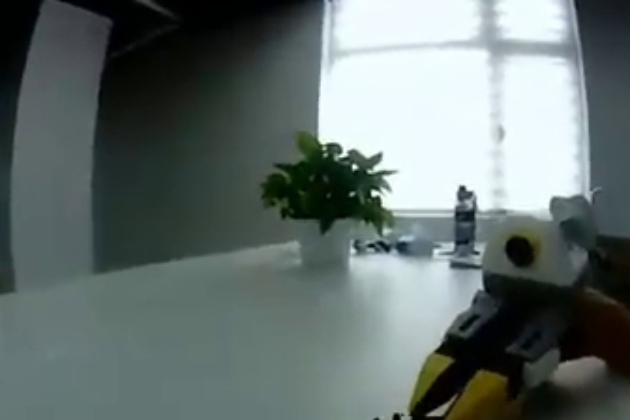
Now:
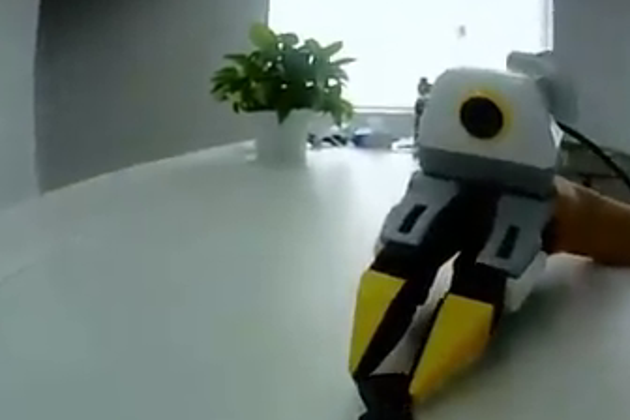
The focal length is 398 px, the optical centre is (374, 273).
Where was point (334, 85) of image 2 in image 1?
[376, 196]
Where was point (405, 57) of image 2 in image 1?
[446, 159]
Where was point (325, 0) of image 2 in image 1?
[371, 102]
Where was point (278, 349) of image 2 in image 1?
out of view
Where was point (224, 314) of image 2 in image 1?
[253, 414]
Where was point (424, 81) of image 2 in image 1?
[463, 189]
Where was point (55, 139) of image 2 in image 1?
[109, 215]
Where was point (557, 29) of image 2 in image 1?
[591, 122]
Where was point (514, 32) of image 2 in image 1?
[549, 132]
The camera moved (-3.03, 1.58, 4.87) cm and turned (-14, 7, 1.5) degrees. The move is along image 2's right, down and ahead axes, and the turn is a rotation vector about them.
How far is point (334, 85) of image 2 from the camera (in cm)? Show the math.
Match in image 1: (376, 196)
Lens distortion: too large to triangulate
Depth ≈ 90.8 cm
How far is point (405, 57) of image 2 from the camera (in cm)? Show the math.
Match in image 1: (446, 159)
Lens distortion: too large to triangulate
Depth ≈ 213.8 cm
